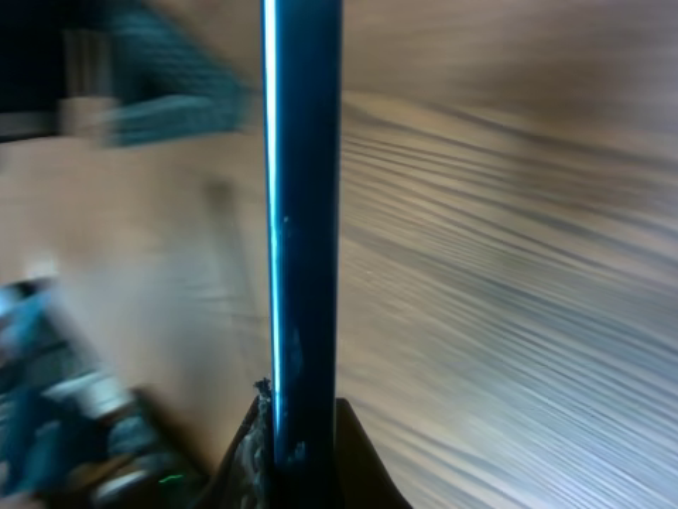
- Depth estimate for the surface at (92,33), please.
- Looks like 17.1 cm.
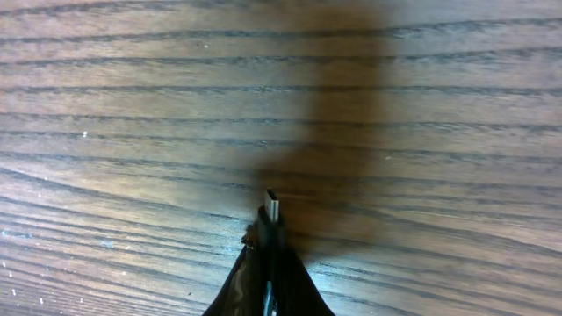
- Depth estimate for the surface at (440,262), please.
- Looks like 8.9 cm.
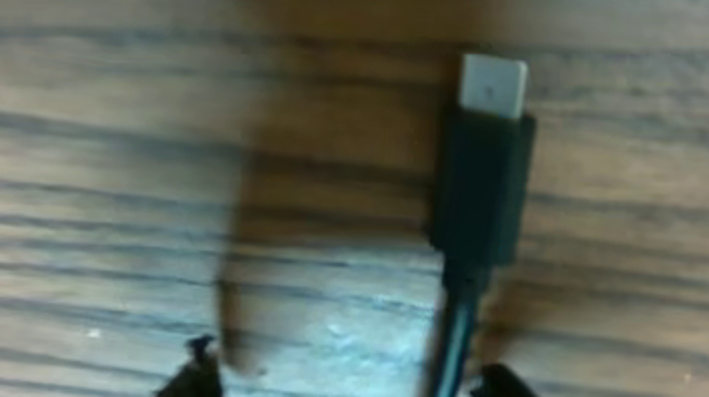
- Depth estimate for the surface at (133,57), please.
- Looks like 8.6 cm.
